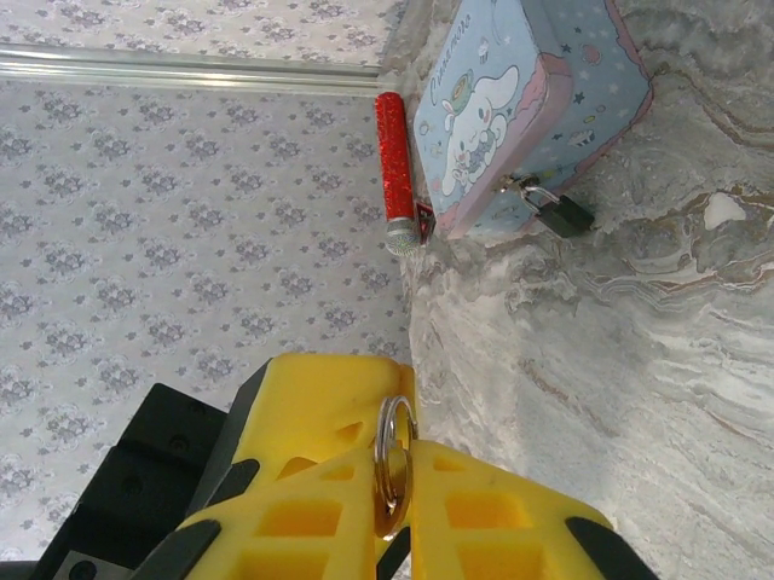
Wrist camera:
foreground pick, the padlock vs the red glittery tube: the padlock
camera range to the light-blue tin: 26 centimeters
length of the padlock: 5 centimeters
